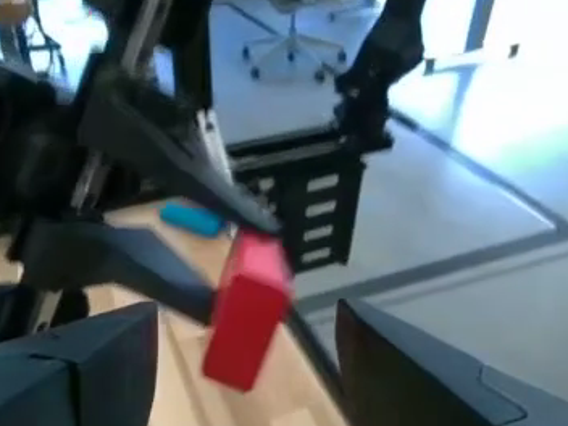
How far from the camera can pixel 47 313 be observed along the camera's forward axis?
201 mm

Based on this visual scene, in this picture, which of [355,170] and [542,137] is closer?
[355,170]

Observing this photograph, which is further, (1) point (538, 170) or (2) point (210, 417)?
(1) point (538, 170)

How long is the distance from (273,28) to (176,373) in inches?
164.17

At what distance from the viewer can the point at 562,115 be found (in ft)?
9.970

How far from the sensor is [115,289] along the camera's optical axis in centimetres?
50.9

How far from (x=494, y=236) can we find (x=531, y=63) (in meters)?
2.067

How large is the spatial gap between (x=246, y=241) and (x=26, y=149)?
0.307 feet

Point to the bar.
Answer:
(244, 317)

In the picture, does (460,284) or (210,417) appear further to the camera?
(460,284)

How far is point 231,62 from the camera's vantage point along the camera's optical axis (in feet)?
11.930

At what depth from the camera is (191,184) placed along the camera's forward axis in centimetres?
17.6

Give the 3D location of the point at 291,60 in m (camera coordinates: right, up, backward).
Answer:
(0.034, 1.015, -3.581)

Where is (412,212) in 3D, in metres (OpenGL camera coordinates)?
(0.502, 0.001, -2.215)

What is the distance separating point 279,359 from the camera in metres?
0.452

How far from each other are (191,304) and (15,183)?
0.081 metres

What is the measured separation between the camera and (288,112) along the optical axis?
2.958 m

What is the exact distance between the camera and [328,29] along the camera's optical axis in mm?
3886
